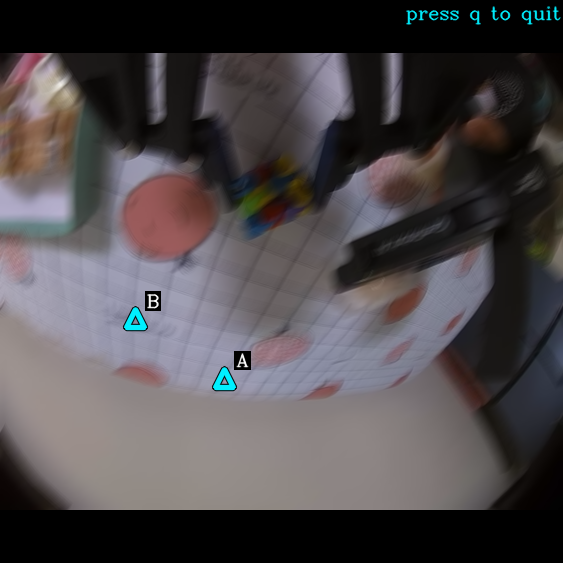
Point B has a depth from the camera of 16.4 cm.
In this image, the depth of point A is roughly 23.9 cm.
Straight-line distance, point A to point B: 13.8 cm.
